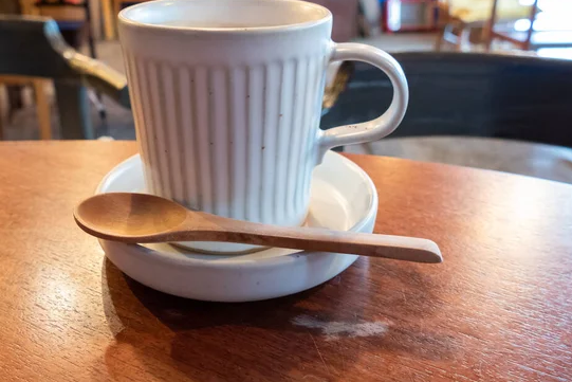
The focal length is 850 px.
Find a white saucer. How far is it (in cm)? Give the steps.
Location: (259, 267)
Edges: (115, 265), (373, 220)
Span in the image = √((373 − 115)² + (265 − 220)²) = 262 px
Real span ≈ 10.0 cm
Depth = focal length × real span / span in the image = 850 × 10.0 / 262 = 32.4 cm
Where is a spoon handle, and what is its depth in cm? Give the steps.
Location: (313, 238)
Edges: (171, 240), (440, 253)
Span in the image = √((440 − 171)² + (253 − 240)²) = 269 px
Real span ≈ 10.2 cm
Depth = focal length × real span / span in the image = 850 × 10.2 / 269 = 32.2 cm
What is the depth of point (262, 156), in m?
0.333
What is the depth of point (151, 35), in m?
0.314
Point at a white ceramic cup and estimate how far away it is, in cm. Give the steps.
Location: (240, 102)
Edges: (126, 64), (388, 133)
Span in the image = √((388 − 126)² + (133 − 64)²) = 271 px
Real span ≈ 10.5 cm
Depth = focal length × real span / span in the image = 850 × 10.5 / 271 = 32.9 cm
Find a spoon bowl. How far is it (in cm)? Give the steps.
Location: (128, 215)
Edges: (75, 216), (188, 212)
Span in the image = √((188 − 75)² + (216 − 212)²) = 113 px
Real span ≈ 4.4 cm
Depth = focal length × real span / span in the image = 850 × 4.4 / 113 = 33.1 cm
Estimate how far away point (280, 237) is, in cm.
32.3
